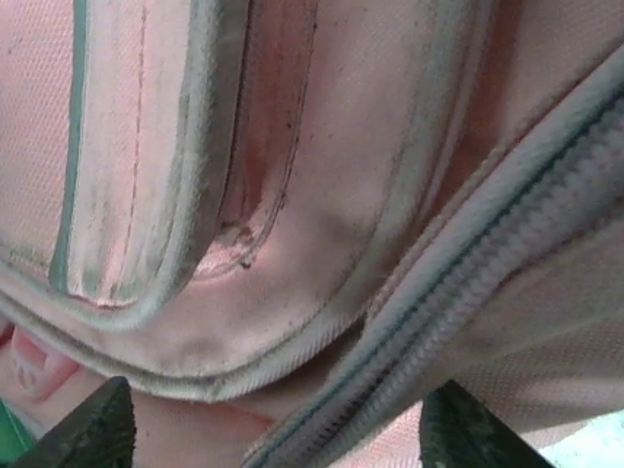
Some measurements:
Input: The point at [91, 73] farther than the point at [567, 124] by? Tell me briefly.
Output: Around 0.065 m, I think.
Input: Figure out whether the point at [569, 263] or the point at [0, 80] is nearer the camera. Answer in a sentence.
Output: Pretty sure it's the point at [569, 263].
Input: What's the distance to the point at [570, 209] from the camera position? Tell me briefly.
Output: Roughly 0.088 m from the viewpoint.
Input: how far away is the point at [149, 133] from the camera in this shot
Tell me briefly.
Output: About 0.140 m.
